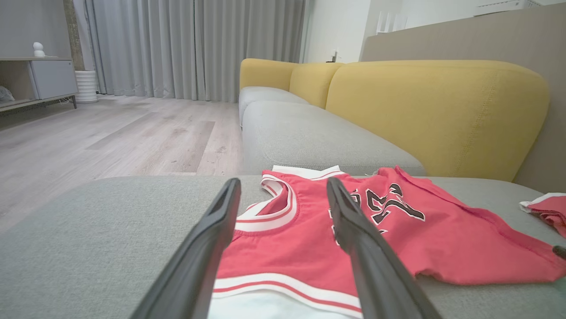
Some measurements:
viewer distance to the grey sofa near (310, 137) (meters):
0.73
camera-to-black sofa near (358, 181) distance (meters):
not in frame
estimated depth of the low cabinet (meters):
1.78
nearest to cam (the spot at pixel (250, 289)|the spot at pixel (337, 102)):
spot at pixel (250, 289)
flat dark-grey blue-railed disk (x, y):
not visible
